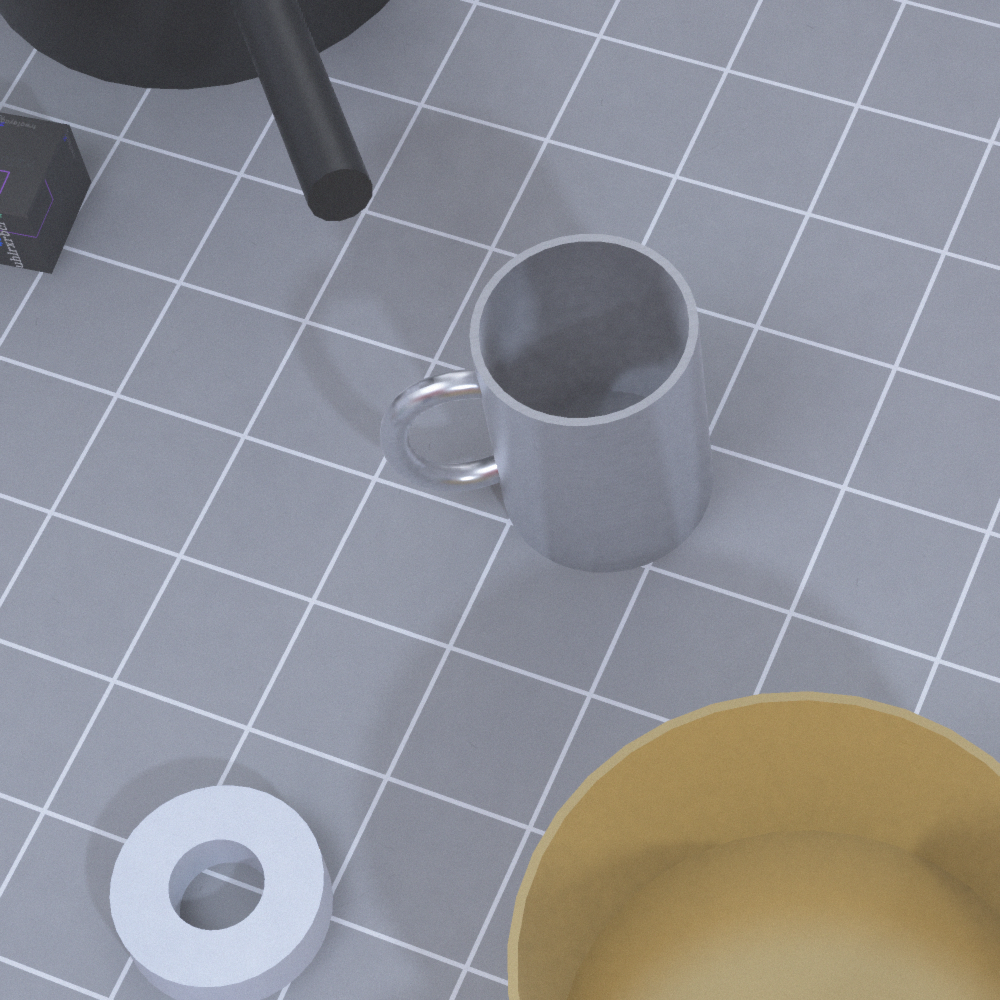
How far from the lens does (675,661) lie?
1.032m

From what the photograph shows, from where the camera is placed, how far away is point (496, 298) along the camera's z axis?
1.004 m

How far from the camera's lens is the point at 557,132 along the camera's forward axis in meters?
1.150

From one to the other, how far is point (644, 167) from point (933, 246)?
11.4 cm

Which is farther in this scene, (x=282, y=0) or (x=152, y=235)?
(x=152, y=235)

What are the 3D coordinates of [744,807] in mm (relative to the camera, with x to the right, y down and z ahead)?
(79, 99, 973)

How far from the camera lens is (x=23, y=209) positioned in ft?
3.648

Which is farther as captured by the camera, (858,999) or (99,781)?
(99,781)

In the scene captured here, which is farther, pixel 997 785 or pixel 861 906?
pixel 861 906

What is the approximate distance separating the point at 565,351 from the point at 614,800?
196 millimetres

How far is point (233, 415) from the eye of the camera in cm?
110.2

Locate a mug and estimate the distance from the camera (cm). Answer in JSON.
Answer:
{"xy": [580, 362], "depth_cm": 106.7}

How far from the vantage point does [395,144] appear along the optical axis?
3.792ft

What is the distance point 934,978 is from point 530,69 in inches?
15.72

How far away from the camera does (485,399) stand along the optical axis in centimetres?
99.5

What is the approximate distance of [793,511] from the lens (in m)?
1.056

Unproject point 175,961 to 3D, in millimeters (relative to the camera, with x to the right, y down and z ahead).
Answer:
(-105, 149, 976)

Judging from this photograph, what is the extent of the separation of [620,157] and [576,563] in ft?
0.582
